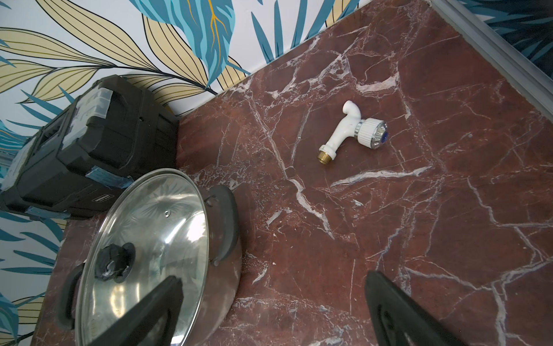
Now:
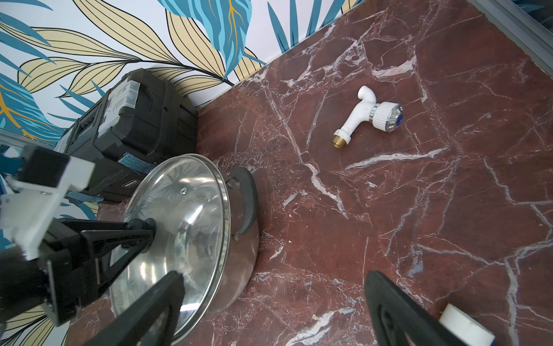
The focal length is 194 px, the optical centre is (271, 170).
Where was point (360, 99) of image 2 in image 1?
[345, 114]
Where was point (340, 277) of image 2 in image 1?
[327, 303]
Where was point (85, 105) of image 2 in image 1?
[51, 112]
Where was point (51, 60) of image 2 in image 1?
[10, 62]
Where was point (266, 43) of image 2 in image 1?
[250, 53]
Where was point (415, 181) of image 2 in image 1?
[401, 200]
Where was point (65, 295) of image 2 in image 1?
moved
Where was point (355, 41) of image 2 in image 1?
[339, 54]
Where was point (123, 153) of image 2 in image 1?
[91, 166]
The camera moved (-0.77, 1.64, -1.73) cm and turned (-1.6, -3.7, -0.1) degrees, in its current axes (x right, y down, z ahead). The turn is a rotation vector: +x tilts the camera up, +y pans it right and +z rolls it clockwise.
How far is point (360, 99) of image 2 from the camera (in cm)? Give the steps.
Same point in image 1: (345, 114)
Lens distortion: small, but non-square pixels can throw off triangulation
Depth by eye ≈ 34.4 cm
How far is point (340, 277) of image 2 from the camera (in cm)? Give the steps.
Same point in image 1: (327, 303)
Lens distortion: small, but non-square pixels can throw off triangulation
Depth by eye ≈ 27.3 cm
